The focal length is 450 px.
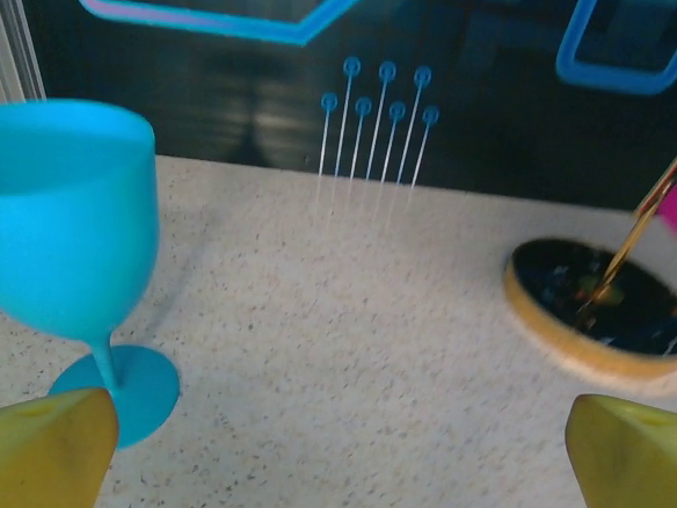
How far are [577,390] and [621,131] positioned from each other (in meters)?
0.323

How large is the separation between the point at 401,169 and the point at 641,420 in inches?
18.44

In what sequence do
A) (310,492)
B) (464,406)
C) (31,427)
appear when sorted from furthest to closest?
(464,406), (310,492), (31,427)

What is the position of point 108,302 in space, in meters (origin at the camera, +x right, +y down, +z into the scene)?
(-0.097, 0.020, 0.189)

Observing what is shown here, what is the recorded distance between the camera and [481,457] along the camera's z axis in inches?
10.78

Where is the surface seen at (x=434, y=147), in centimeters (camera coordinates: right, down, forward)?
(10.8, -12.0, 51.2)

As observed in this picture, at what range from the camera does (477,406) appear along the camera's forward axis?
0.303 m

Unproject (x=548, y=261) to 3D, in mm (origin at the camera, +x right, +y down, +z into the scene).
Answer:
(193, 7, 415)

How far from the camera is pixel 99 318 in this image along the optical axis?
19.5 cm

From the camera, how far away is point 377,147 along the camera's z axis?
0.513 meters

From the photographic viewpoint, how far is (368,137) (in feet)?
1.658

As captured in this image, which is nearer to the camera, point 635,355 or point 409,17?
point 635,355

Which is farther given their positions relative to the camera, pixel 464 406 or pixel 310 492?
pixel 464 406

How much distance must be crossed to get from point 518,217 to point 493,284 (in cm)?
14.1

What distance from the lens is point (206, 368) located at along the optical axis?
29.8 cm

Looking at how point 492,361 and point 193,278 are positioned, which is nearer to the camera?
point 492,361

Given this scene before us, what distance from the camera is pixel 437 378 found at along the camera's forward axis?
0.317 meters

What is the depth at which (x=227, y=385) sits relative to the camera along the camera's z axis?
0.290 metres

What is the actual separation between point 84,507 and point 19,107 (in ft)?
0.593

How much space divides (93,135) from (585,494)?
22.0cm

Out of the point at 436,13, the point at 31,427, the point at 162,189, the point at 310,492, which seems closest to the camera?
the point at 31,427

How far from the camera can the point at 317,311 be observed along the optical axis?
35.4 cm

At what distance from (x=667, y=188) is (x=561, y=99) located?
0.844 ft
